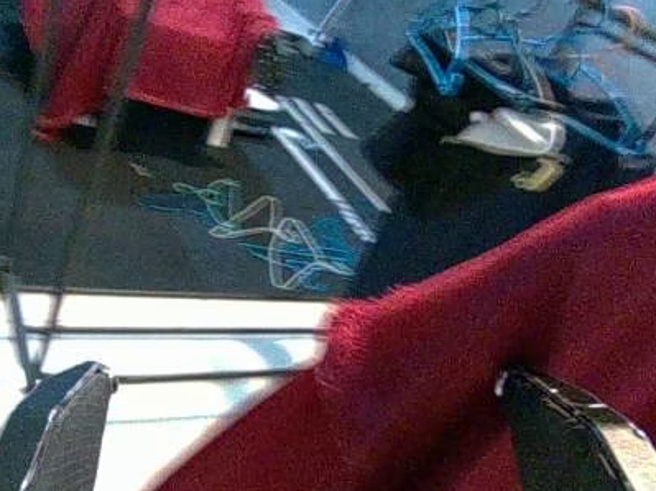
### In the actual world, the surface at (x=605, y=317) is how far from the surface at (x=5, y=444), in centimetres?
9.0 cm

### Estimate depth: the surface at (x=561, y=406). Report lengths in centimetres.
9.4 cm

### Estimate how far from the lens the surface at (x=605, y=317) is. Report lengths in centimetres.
11.1 cm

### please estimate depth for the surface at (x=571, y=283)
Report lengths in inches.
4.2 in

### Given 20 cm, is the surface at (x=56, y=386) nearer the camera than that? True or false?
true

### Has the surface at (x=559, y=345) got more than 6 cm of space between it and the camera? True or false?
true

